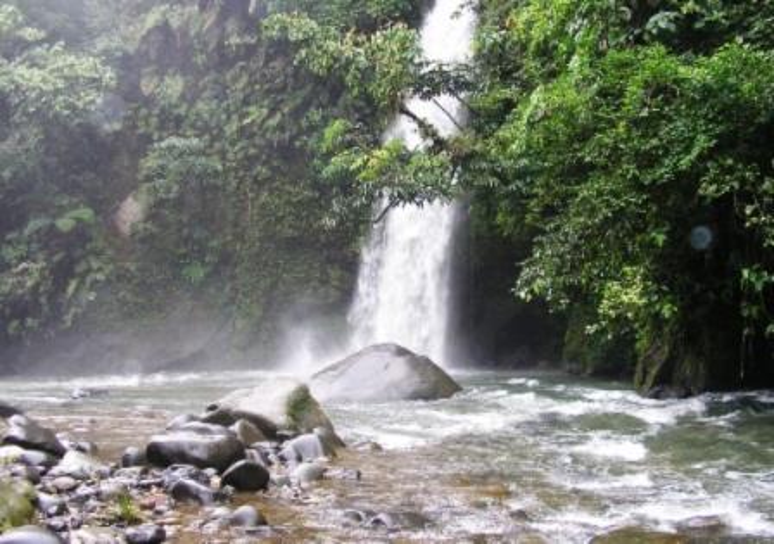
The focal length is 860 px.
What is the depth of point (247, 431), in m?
8.406
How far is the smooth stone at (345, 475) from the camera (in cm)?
716.0
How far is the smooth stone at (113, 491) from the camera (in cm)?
611.1
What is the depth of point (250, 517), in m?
5.543
